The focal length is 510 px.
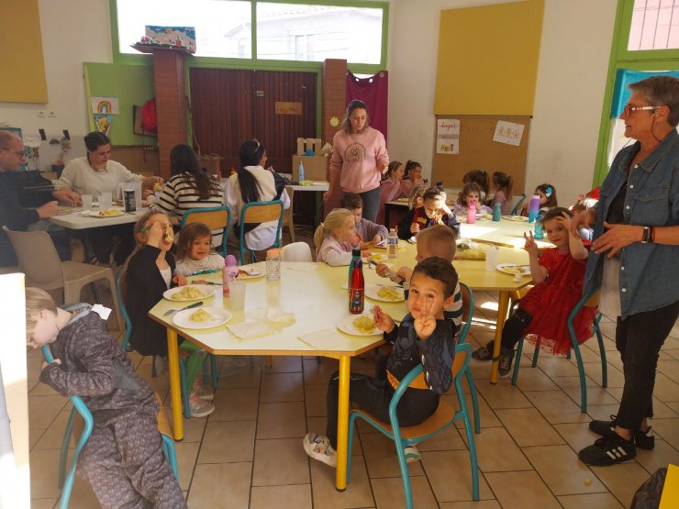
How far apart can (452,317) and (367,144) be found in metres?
2.75

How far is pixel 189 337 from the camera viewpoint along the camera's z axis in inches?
81.5

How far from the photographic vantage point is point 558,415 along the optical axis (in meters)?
2.88

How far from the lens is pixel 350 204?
12.8ft

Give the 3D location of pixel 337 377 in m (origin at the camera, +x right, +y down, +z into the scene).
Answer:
(-0.01, 0.54, 2.24)

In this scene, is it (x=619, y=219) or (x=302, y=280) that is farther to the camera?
(x=302, y=280)

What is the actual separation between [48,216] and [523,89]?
557 centimetres

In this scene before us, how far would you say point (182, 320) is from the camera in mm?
2189

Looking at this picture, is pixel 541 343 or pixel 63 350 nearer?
pixel 63 350

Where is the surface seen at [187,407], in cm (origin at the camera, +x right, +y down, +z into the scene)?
(-83, 83, 275)

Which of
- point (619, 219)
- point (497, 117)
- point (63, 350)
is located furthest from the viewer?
point (497, 117)

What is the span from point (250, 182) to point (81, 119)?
3947 mm

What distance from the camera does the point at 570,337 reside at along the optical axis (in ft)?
9.46

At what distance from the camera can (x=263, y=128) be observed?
764 cm

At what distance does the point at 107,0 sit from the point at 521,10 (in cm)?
539

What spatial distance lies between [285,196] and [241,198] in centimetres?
69

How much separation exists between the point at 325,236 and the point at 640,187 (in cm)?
181

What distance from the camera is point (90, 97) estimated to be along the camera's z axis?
6844 millimetres

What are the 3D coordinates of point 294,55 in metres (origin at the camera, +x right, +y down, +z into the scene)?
(-0.67, -2.94, 7.46)

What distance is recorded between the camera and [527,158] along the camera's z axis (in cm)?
663

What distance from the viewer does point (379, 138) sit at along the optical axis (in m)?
4.80

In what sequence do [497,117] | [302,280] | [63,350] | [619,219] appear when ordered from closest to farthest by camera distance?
[63,350], [619,219], [302,280], [497,117]

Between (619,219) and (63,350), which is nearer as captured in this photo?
(63,350)
